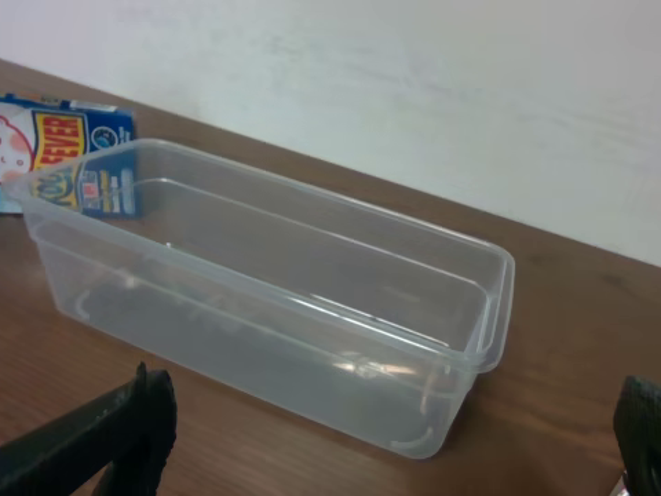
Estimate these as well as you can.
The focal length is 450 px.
How far apart are the fingertips and the container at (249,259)?
(A) 32.3 cm
(B) 66.4 cm
=> (A)
